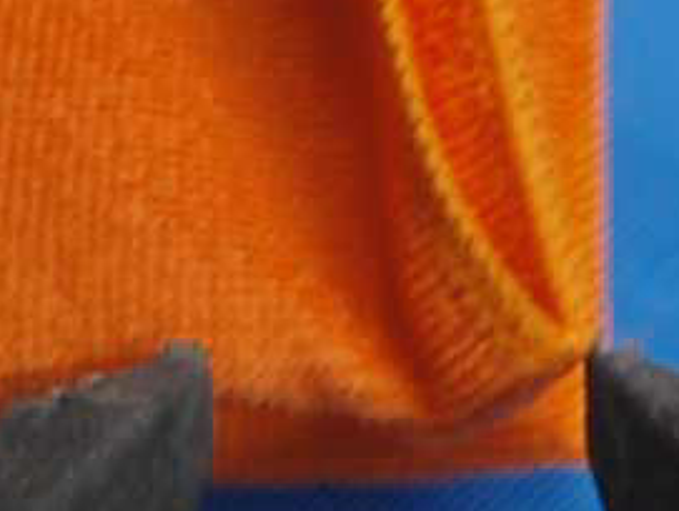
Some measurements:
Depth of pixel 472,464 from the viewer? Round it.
About 19 cm

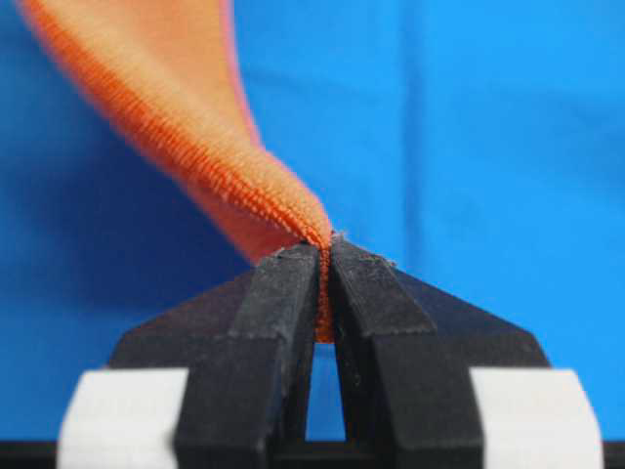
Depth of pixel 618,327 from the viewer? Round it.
About 33 cm

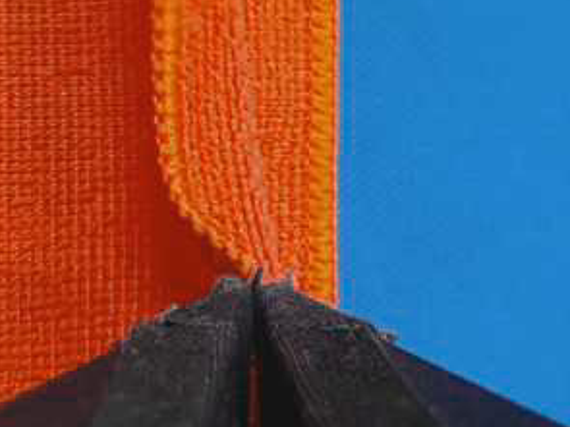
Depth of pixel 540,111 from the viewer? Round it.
About 24 cm

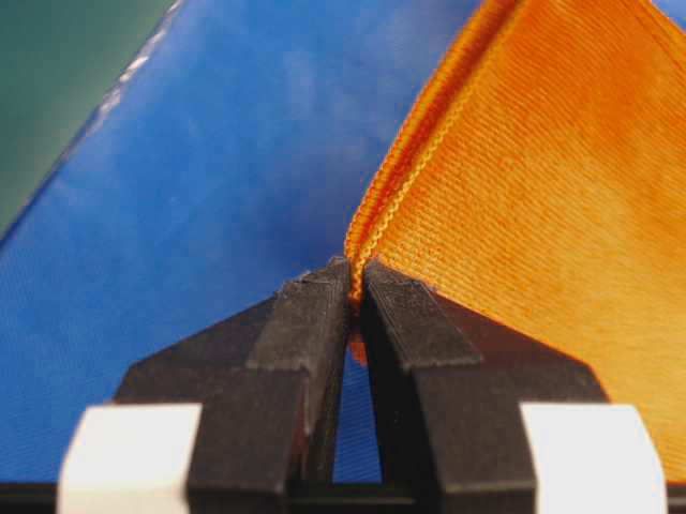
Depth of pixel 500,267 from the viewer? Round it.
About 21 cm

